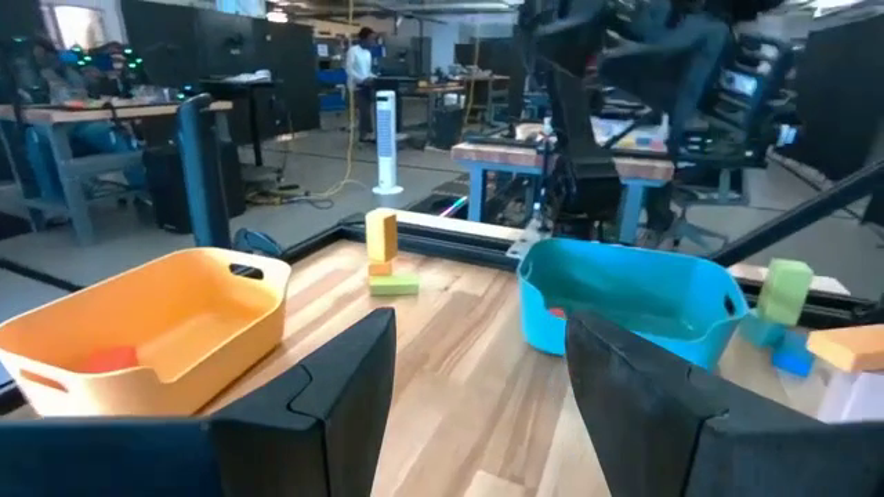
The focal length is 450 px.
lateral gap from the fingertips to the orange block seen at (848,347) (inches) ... 10 to the right
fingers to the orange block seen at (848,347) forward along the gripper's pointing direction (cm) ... 15
